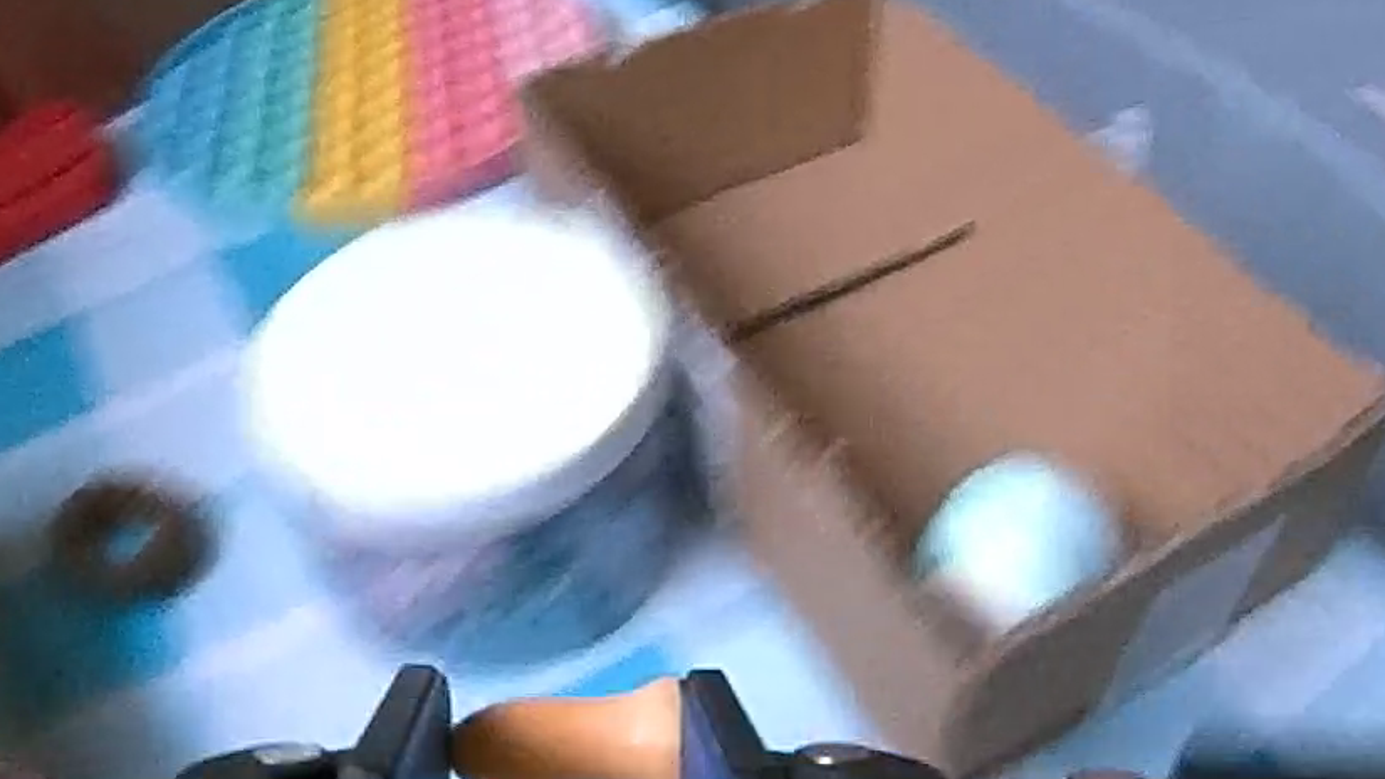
Question: Across the image, toward the white lid seen at (462, 368), which way does the cardboard box seen at (919, 284) need to go? Left or right?
Answer: left

Question: The white lid seen at (462, 368) narrower than 0.2 m? Return a boolean.
Answer: true

